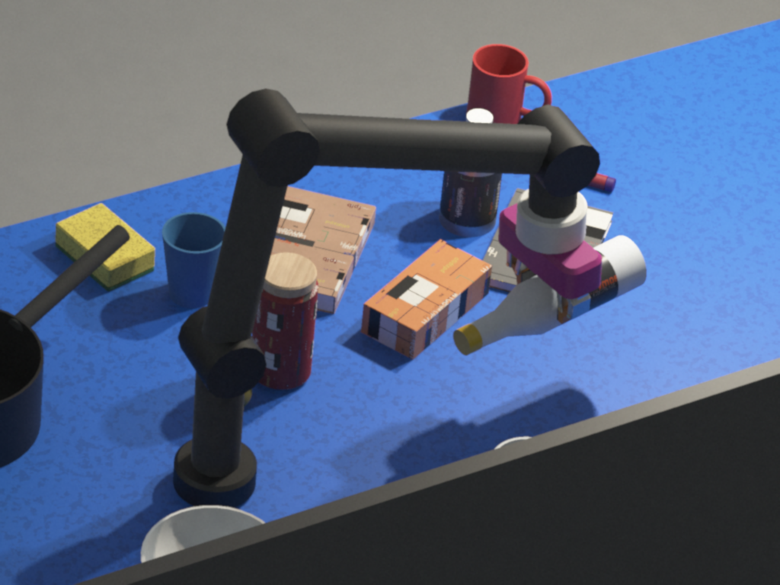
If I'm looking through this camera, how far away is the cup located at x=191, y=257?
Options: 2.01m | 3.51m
3.51m
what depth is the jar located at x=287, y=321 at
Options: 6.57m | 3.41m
3.41m
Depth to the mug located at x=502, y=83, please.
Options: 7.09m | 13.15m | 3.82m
3.82m
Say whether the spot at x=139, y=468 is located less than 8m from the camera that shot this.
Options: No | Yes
Yes
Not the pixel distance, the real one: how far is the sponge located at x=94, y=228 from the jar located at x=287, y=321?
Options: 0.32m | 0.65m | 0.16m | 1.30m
0.32m
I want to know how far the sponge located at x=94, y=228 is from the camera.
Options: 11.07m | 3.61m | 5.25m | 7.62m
3.61m
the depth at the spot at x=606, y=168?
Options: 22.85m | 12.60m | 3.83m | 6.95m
3.83m
